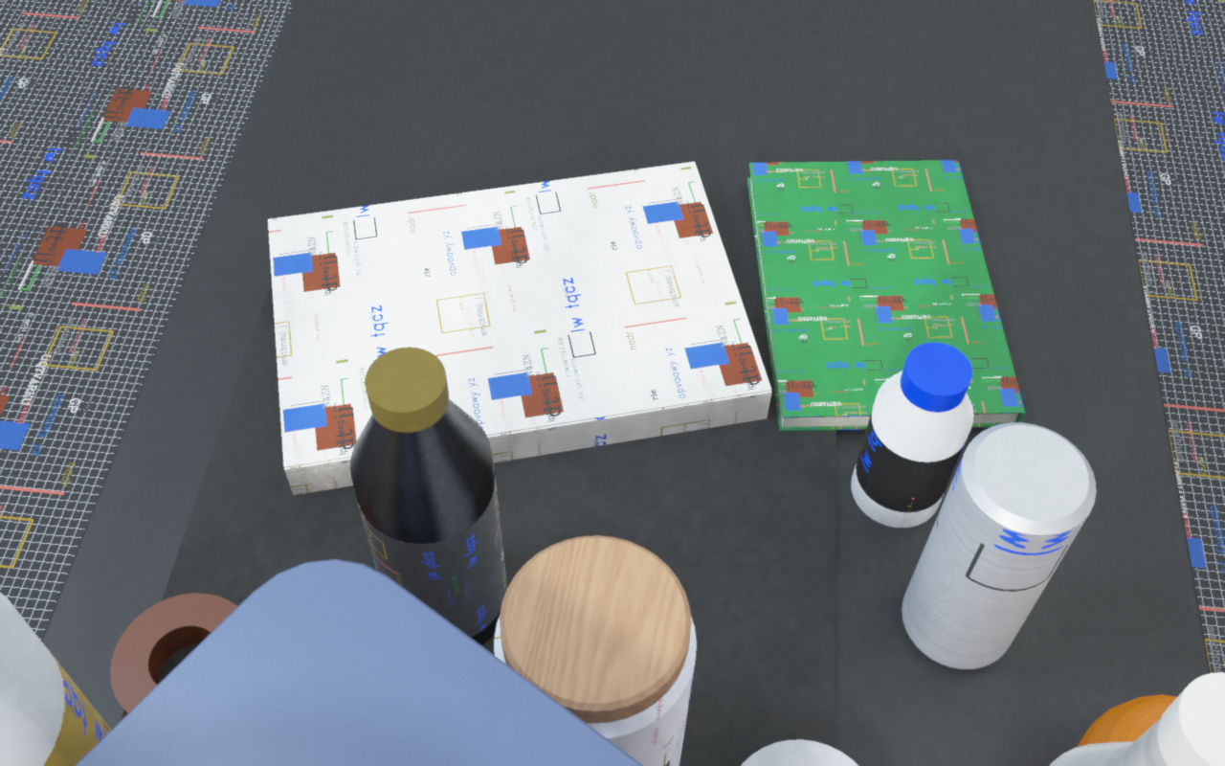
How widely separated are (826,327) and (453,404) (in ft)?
0.90

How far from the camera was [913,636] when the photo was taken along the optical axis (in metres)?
0.61

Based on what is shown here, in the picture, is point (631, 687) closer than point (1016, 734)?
Yes

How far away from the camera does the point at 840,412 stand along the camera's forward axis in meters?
0.68

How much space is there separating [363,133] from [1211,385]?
1419 mm

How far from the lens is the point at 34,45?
7.267ft

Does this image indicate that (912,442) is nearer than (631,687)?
No

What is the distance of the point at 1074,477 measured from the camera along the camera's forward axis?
51.9 centimetres

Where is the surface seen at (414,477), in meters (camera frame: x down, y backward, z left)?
(0.036, -0.499, 0.075)

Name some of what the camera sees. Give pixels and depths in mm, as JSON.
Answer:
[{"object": "book", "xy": [872, 286], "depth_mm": 731}, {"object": "jar", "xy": [605, 641], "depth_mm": 462}]

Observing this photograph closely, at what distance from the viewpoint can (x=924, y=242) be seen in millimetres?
751

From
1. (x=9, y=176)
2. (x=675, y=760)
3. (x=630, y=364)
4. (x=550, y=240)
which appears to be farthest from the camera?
(x=9, y=176)

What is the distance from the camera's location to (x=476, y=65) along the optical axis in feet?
2.82

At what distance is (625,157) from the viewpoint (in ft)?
2.66

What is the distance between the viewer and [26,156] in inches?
81.05

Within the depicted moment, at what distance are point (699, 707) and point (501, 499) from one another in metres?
0.15

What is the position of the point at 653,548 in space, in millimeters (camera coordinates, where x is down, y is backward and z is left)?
(82, -646, -20)

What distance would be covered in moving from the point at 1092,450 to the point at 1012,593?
6.79 inches
